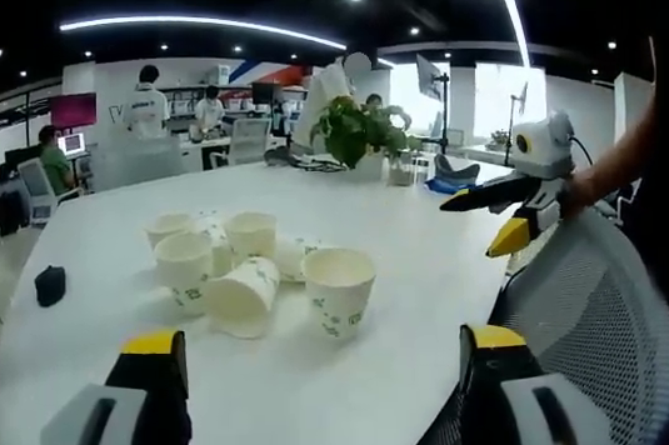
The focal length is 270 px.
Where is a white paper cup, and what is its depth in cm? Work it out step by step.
Position in the image: (339, 274)
Opposite edges: (306, 293), (369, 293)
Span in pixels = 369 − 306 = 63 px
True span ≈ 5.7 cm
Depth = focal length × true span / span in pixels = 270 × 5.7 / 63 = 24.4 cm
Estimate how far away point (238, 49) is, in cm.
464.6
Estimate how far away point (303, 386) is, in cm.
19.8
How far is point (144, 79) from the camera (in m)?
1.829
